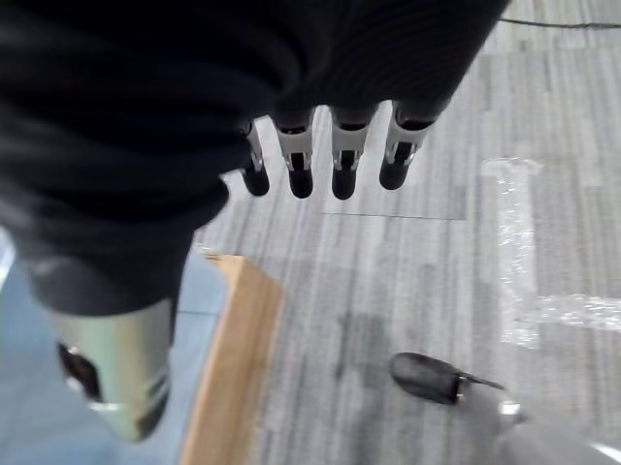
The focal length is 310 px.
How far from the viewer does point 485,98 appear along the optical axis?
0.69 metres

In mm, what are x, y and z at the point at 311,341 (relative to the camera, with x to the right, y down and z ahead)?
(32, 190, 614)

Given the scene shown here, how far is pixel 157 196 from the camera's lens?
0.201 feet

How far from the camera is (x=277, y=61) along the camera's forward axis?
0.06m

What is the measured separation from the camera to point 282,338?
2.067 ft

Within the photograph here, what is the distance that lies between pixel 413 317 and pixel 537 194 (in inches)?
13.54

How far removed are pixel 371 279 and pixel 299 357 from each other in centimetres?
21.6

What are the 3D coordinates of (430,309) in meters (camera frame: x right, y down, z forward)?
(0.256, 0.118, 0.580)

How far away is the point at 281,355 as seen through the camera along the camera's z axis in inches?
24.39

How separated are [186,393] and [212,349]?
6.5cm

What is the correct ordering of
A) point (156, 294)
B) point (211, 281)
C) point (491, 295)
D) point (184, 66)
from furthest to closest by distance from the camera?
point (491, 295) → point (211, 281) → point (156, 294) → point (184, 66)

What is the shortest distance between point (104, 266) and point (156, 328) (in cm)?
2.4

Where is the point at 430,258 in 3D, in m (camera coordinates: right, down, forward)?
(0.270, 0.021, 0.611)

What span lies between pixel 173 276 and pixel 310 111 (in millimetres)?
97

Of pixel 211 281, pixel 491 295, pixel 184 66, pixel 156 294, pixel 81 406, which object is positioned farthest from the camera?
pixel 491 295

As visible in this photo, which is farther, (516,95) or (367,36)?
(516,95)

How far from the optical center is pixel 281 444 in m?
0.57

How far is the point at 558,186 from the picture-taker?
1.934 feet

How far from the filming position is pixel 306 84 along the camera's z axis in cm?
8.1

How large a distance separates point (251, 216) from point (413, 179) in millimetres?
385

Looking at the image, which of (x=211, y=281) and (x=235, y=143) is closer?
(x=235, y=143)

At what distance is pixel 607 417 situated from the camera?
1.508 ft

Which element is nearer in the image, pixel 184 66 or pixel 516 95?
pixel 184 66
